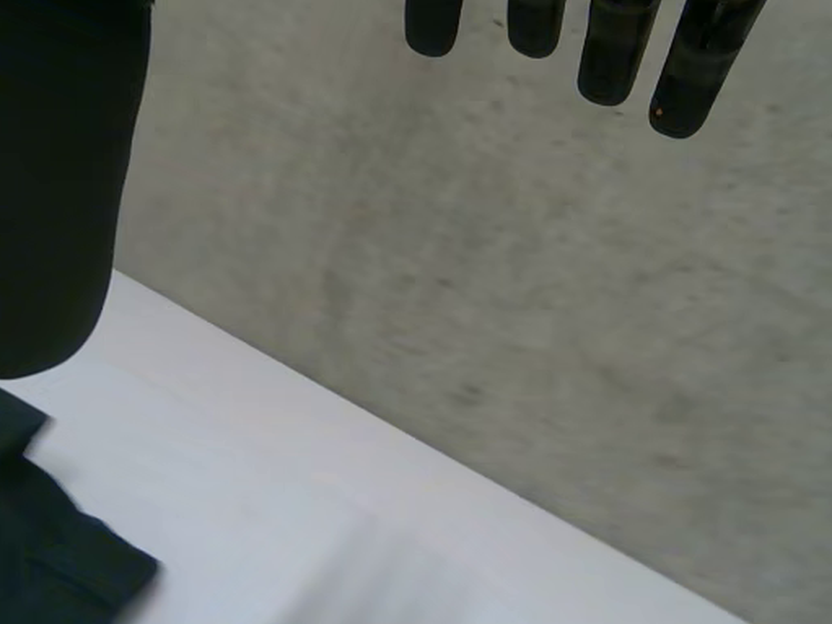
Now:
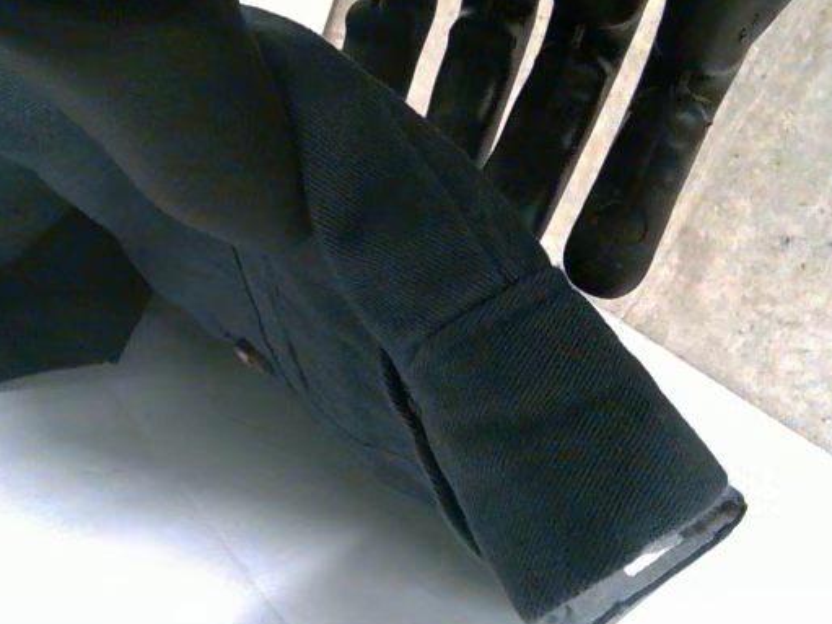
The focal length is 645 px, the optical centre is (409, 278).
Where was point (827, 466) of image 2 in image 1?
[452, 471]
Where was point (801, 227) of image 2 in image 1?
[417, 268]
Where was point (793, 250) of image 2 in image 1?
[413, 288]
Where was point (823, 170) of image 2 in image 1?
[428, 218]
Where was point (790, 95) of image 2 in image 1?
[398, 153]
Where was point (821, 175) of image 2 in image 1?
[427, 222]
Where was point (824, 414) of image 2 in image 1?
[449, 426]
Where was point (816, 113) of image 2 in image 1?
[418, 169]
